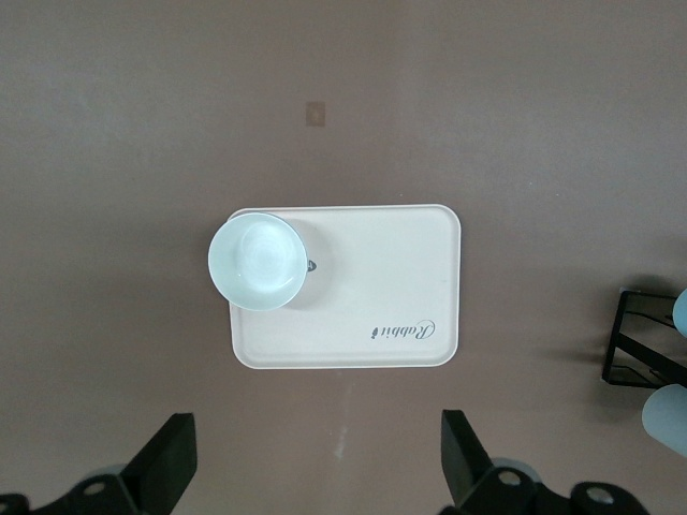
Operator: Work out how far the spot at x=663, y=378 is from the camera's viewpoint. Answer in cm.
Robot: 56.9
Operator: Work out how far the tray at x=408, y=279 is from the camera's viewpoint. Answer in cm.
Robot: 55.6
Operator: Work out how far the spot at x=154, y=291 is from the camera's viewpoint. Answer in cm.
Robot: 56.7
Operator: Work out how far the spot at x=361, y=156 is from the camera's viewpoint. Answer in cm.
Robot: 52.9
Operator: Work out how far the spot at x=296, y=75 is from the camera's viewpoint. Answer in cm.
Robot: 51.4
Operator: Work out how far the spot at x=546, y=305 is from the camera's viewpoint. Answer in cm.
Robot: 56.0
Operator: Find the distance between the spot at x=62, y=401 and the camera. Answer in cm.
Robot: 59.9
